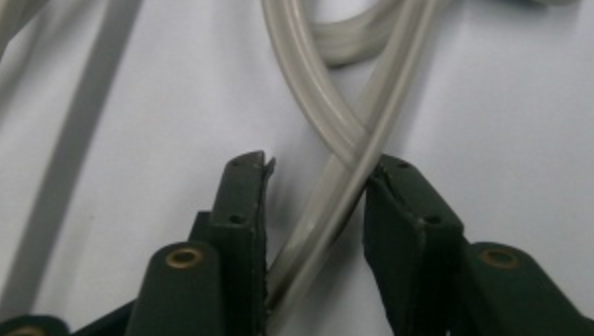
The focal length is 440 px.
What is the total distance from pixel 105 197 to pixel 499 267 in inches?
3.90

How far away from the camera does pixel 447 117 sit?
11.6 cm

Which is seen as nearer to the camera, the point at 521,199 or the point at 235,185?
the point at 235,185

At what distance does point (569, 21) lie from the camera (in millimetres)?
118

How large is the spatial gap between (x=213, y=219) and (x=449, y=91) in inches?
2.99

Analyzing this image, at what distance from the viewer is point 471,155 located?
0.115 m

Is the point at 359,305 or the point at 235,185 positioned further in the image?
the point at 359,305

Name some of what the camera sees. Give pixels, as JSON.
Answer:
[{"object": "thin hanger bar", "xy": [329, 203]}]

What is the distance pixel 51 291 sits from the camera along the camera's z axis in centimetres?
11.6

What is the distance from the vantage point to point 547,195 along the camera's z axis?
11.2cm

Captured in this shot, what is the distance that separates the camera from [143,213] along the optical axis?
11.8 cm

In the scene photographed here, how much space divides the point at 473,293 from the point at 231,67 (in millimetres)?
86

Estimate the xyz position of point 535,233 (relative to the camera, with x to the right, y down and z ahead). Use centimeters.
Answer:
(5.9, 1.6, 11.1)

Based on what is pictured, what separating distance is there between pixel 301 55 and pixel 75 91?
73mm

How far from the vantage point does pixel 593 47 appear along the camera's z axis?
11.7cm

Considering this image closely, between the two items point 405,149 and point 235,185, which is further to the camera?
point 405,149

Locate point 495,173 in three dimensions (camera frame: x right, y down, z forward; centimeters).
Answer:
(5.0, 0.1, 11.4)

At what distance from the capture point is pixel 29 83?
0.125 metres
